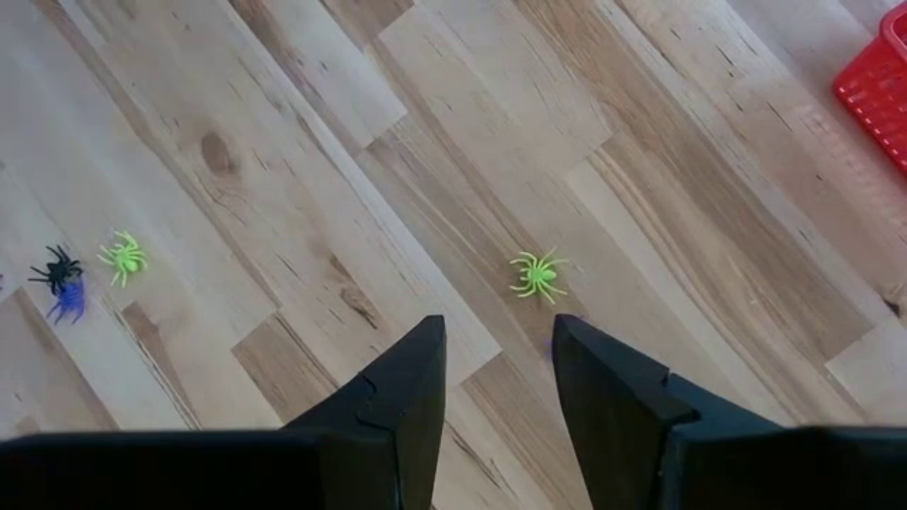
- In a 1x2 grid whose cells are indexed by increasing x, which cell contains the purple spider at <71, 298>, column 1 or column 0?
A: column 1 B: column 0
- B
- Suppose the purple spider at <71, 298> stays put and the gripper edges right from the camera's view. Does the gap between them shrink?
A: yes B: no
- B
